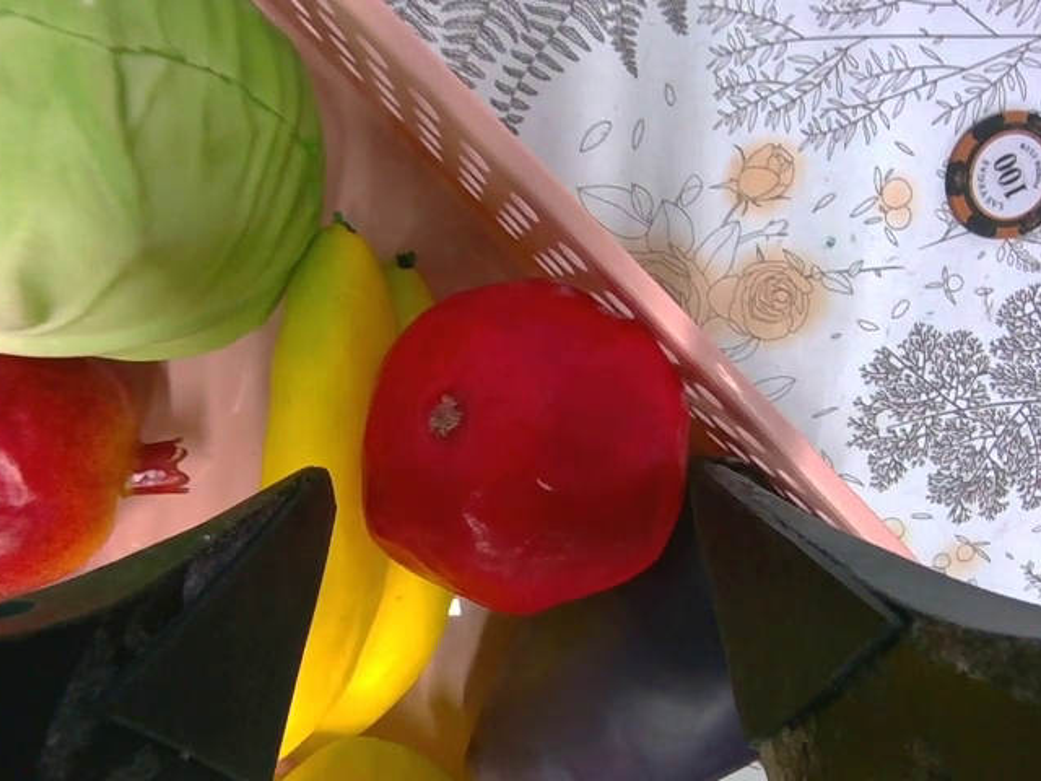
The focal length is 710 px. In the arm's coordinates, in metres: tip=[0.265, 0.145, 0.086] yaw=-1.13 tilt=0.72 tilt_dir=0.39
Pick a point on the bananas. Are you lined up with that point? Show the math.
Bananas: pixel (322, 375)
Spot straight below the gripper: (511, 484)
Gap right in the image: about -0.043 m
Gap up in the image: about 0.021 m
Image right, in the arm's axes = (cos(yaw), sin(yaw)) = (cos(-1.13), sin(-1.13)) = (0.427, -0.904)
Image up, in the arm's axes = (-sin(yaw), cos(yaw)) = (0.904, 0.427)
Move = gap right * image right + gap up * image up = -0.043 * (0.427, -0.904) + 0.021 * (0.904, 0.427) = (0.001, 0.048) m
New position = tip + move = (0.265, 0.145) + (0.001, 0.048) = (0.266, 0.193) m
Length of the move = sqrt(0.001^2 + 0.048^2) = 0.048 m
Lined up (within 0.02 m)? 0.048 >= 0.02, so no
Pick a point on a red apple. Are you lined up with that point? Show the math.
Red apple: pixel (522, 431)
Spot straight below the gripper: (511, 484)
Gap right in the image: about 0.002 m
Gap up in the image: about 0.016 m
Image right, in the arm's axes = (cos(yaw), sin(yaw)) = (cos(-1.13), sin(-1.13)) = (0.427, -0.904)
Image up, in the arm's axes = (-sin(yaw), cos(yaw)) = (0.904, 0.427)
Move = gap right * image right + gap up * image up = 0.002 * (0.427, -0.904) + 0.016 * (0.904, 0.427) = (0.015, 0.005) m
New position = tip + move = (0.265, 0.145) + (0.015, 0.005) = (0.280, 0.150) m
Length of the move = sqrt(0.015^2 + 0.005^2) = 0.016 m
Lined up (within 0.02 m)? 0.016 < 0.02, so yes
